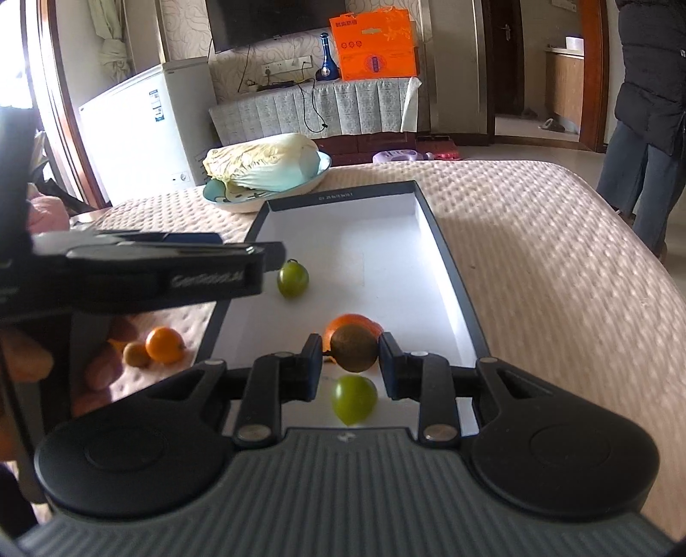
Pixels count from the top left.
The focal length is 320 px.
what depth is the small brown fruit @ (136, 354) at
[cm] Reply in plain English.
21.9 centimetres, roughly.

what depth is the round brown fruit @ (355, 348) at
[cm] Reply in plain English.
12.9 centimetres, roughly.

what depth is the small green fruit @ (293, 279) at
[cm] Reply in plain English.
26.1 centimetres, roughly.

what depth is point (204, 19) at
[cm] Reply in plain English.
157.5 centimetres, roughly.

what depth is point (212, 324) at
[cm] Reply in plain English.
20.8 centimetres, roughly.

